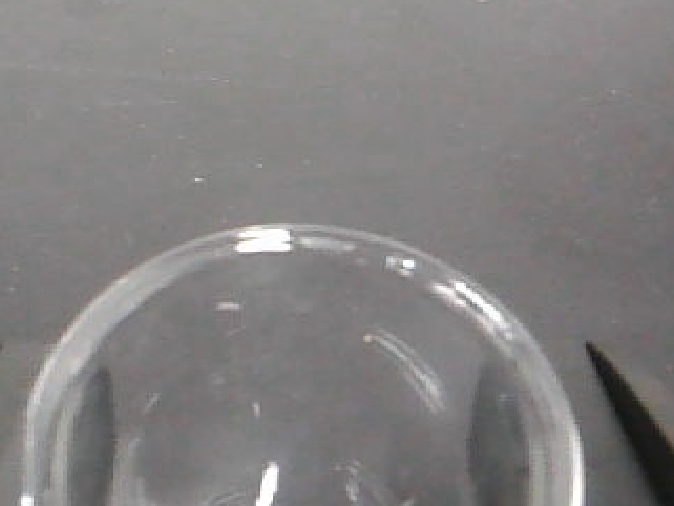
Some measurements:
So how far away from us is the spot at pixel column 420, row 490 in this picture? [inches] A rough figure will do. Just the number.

5

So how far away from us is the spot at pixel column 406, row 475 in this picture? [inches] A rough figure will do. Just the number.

5

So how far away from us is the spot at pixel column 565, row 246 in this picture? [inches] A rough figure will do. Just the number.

8

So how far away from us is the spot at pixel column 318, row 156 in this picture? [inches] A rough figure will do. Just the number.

9

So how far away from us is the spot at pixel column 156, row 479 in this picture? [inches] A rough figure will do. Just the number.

5

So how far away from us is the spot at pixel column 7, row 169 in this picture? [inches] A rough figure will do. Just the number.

8

